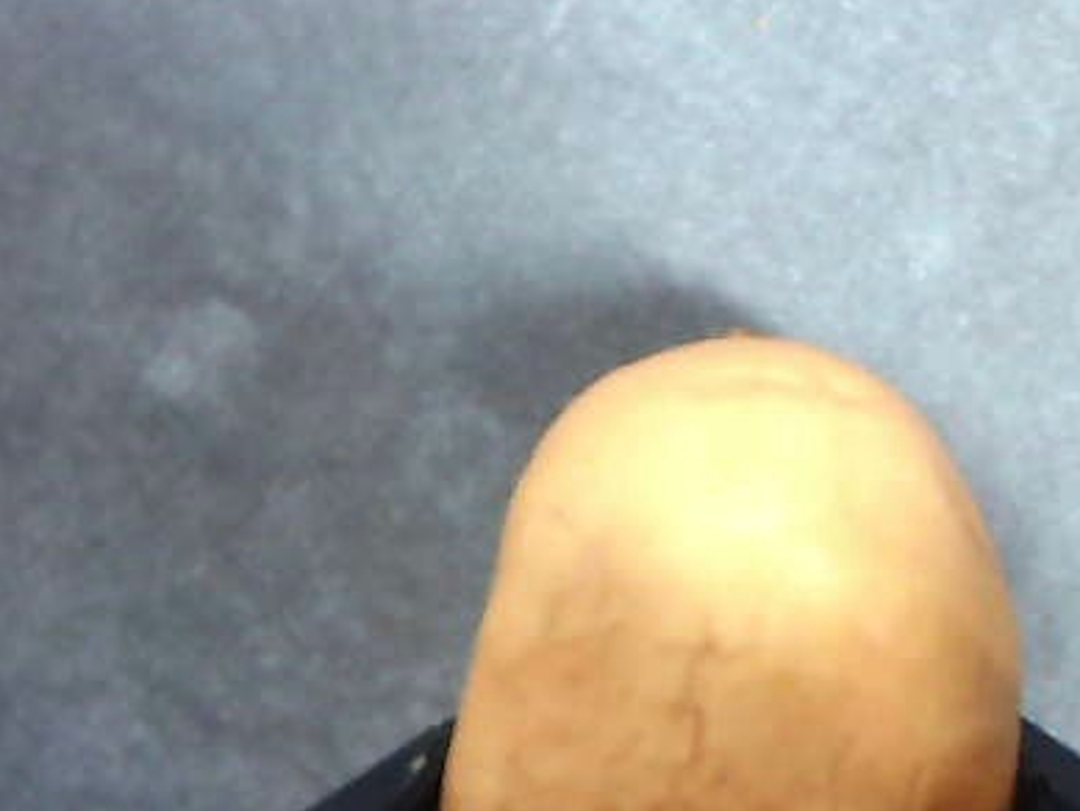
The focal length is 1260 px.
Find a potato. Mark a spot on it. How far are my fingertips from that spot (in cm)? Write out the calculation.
Where the fingertips would meet: at (725, 760), depth ≈ 13.3 cm
Potato: at (734, 756), depth ≈ 9.6 cm
Ahead = object depth - fingertip depth = 9.6 - 13.3 = -3.7 cm
Right of the fingertips ≈ 0.1 cm
Down from the fingertips ≈ -0.8 cm
Distance = √(ahead² + right² + down²) = √((-3.7)² + 0.1² + (-0.8)²) = 3.8 cm
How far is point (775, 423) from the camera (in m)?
0.105
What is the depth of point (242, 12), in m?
0.180
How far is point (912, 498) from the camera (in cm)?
10.6
